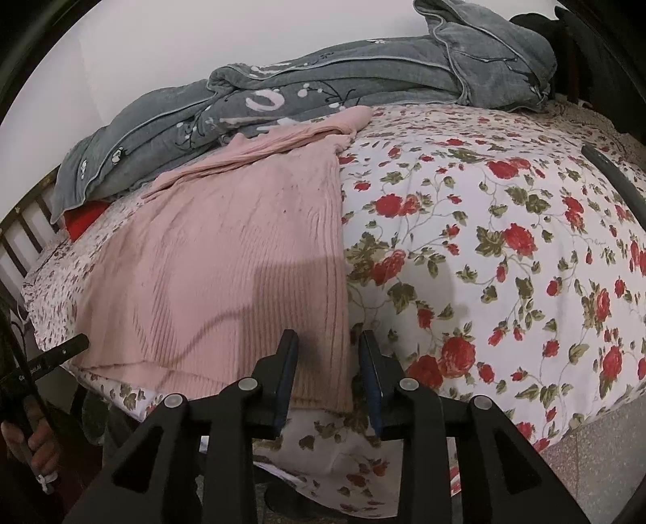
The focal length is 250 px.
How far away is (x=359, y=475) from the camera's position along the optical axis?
0.09 metres

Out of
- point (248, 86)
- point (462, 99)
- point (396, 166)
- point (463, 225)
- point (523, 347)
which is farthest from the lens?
point (248, 86)

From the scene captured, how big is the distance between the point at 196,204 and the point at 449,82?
570 mm

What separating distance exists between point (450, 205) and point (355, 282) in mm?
74

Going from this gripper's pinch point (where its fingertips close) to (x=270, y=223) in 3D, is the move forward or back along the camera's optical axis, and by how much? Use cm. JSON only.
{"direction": "forward", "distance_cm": 3.1}

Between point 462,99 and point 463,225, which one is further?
point 462,99

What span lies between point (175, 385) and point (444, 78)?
677mm

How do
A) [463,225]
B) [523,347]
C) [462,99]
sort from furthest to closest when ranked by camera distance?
[462,99], [463,225], [523,347]

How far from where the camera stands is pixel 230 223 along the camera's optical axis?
17.5cm

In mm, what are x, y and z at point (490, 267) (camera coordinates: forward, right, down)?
(109, 84, -4)

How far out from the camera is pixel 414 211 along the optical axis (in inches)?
5.33

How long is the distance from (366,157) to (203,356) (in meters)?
0.20

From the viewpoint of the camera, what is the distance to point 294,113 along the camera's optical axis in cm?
49.0

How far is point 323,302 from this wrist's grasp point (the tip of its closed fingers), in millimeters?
26

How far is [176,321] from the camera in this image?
146 millimetres

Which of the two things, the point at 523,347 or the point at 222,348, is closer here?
the point at 523,347

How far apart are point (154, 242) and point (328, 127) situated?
0.24 meters

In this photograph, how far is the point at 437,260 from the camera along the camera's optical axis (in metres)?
0.12

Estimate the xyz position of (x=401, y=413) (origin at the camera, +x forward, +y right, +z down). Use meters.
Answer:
(0.065, 0.022, 0.042)

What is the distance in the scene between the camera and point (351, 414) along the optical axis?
0.10 metres

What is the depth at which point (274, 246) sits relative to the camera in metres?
0.15

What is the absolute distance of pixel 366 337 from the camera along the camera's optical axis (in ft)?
0.34

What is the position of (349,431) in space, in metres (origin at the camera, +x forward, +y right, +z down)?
(0.098, 0.010, 0.072)

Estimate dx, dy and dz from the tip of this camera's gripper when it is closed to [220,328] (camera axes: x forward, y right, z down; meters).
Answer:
(0.005, -0.065, -0.005)

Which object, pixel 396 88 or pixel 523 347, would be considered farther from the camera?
pixel 396 88

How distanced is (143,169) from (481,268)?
0.87 m

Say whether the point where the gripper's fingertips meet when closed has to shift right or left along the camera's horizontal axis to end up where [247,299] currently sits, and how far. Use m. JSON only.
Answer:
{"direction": "left", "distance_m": 0.047}
